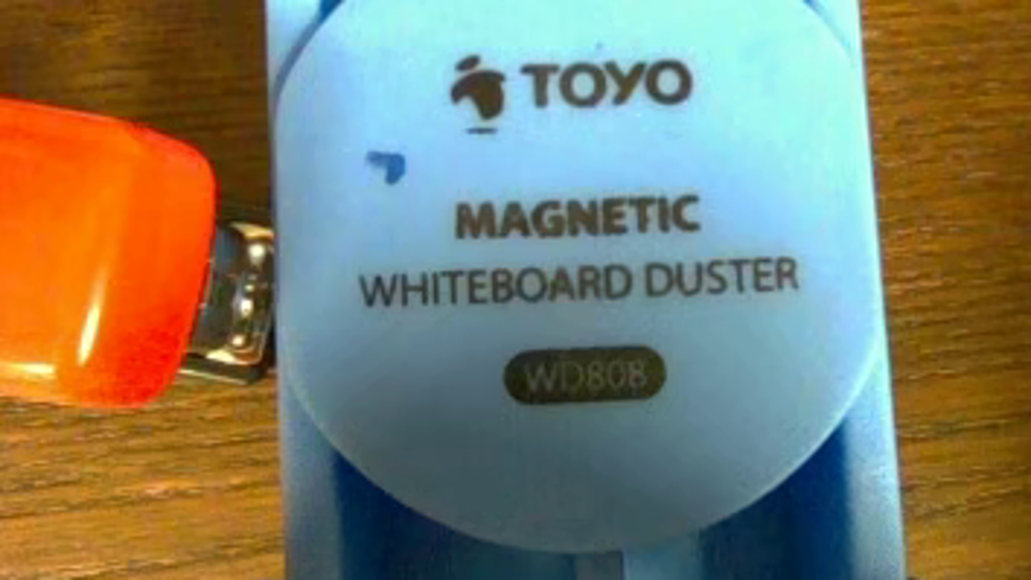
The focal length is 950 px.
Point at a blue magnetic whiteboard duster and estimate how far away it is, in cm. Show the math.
Location: (589, 467)
Edge pixels: (281, 300), (881, 280)
Span in pixels = √((881 - 281)² + (300 - 280)²) = 600 px
Actual span ≈ 4.9 cm
Distance from the camera = focal length · actual span / span in pixels = 950 · 4.9 / 600 = 7.8 cm
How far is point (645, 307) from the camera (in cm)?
7.7
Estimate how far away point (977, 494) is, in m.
0.105
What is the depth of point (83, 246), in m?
0.063
